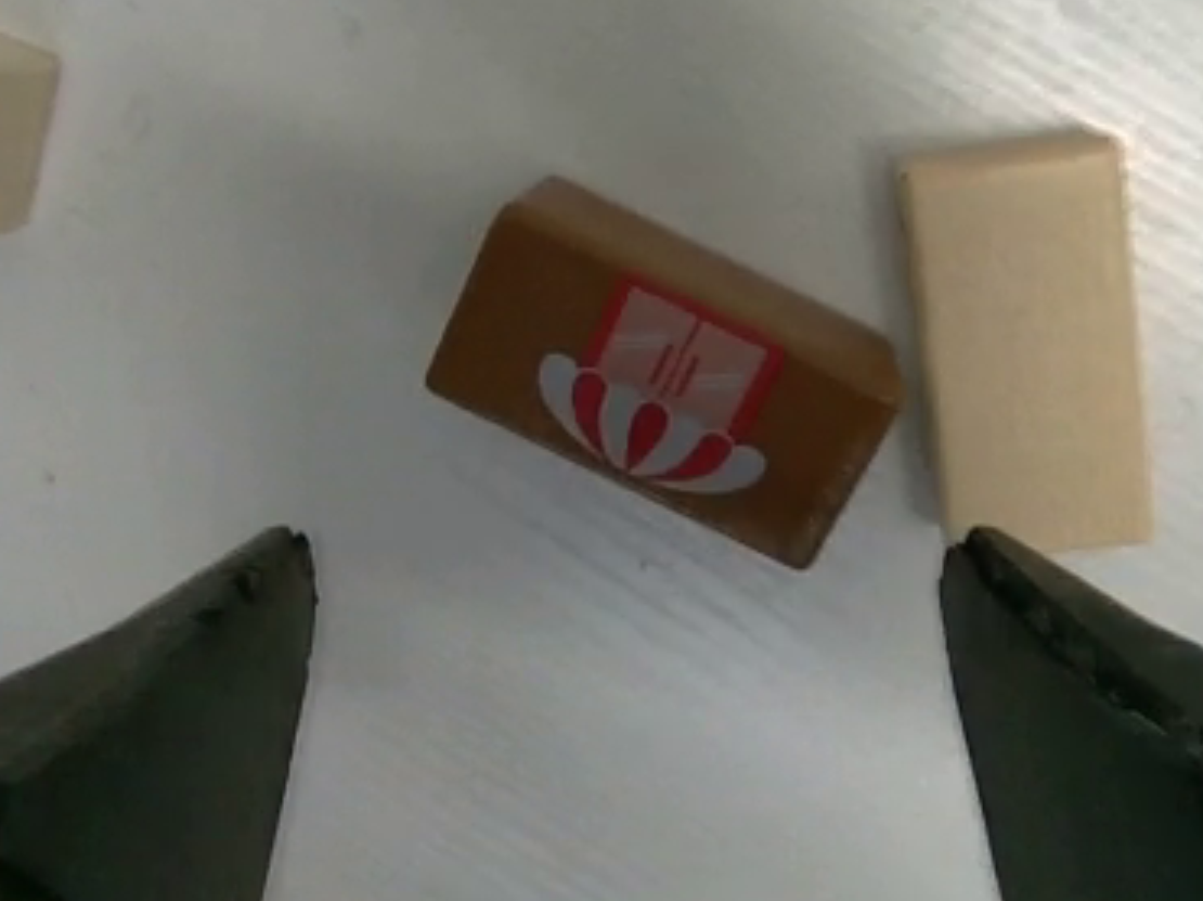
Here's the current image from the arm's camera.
> If the light tan oblong block at (1022, 255) and the dark brown oblong block at (609, 343) were accidentally swapped, on which side of the light tan oblong block at (1022, 255) would the dark brown oblong block at (609, 343) then be, right or left?
right
> If the image were wrongly displayed as its mirror image, which way would one look from the dark brown oblong block at (609, 343) to find the light tan oblong block at (1022, 255), right or left?
left
